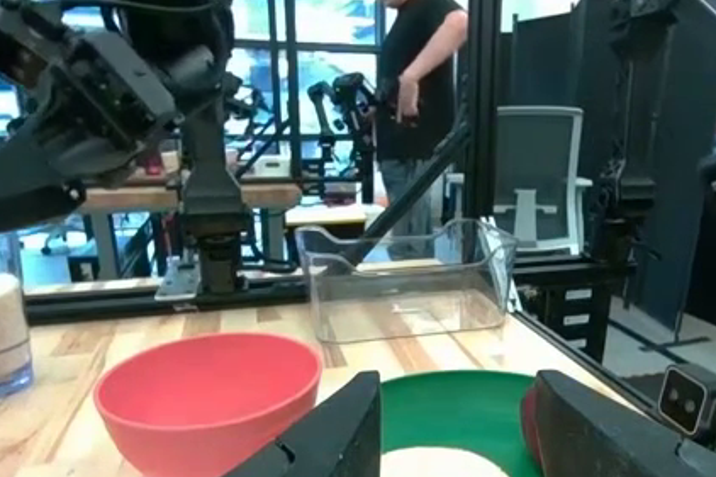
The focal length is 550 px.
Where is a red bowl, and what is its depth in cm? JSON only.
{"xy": [197, 399], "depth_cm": 43.3}
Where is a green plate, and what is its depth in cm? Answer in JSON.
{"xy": [447, 408], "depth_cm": 44.9}
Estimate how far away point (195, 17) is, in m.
0.380
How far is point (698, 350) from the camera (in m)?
2.858
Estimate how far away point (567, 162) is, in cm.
249.7
